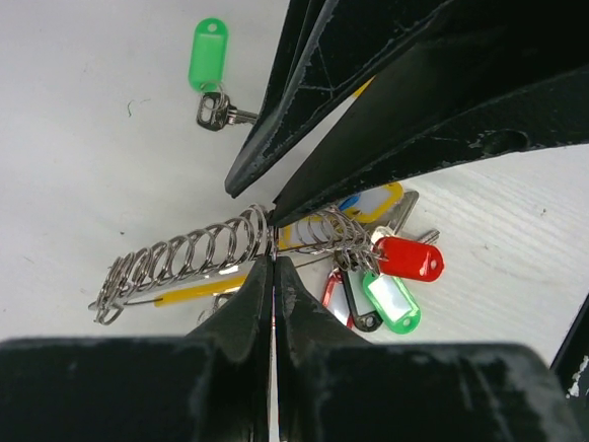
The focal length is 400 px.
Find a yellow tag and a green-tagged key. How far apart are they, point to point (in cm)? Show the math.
Yellow tag: pixel (376, 202), depth ≈ 24.1 cm
Green-tagged key: pixel (205, 71), depth ≈ 25.0 cm
Offset in the image plane ≈ 13.5 cm
Depth offset = 25.0 - 24.1 = 0.9 cm
Total distance = √(offset in the image plane² + depth offset²) = √(13.5² + 0.9²) = 13.5 cm
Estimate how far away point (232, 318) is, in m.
0.088
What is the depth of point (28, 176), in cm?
26.3
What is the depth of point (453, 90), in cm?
8.5
